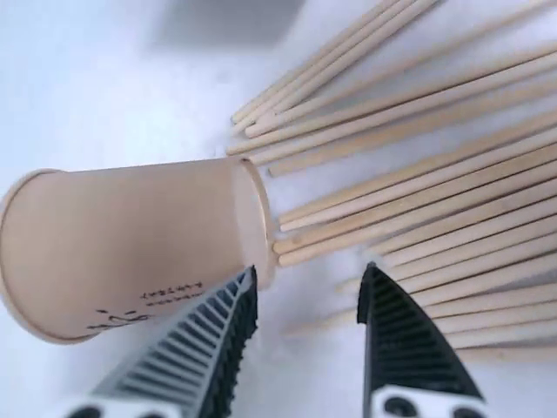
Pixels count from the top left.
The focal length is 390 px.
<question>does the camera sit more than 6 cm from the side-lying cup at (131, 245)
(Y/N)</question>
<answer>Y</answer>
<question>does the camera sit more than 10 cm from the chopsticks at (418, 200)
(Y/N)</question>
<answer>Y</answer>
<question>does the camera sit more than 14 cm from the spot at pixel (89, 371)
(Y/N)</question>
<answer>Y</answer>
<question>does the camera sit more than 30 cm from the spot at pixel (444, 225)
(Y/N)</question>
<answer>N</answer>
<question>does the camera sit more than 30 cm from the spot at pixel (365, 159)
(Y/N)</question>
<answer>N</answer>
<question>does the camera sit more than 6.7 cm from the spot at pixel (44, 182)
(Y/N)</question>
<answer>Y</answer>
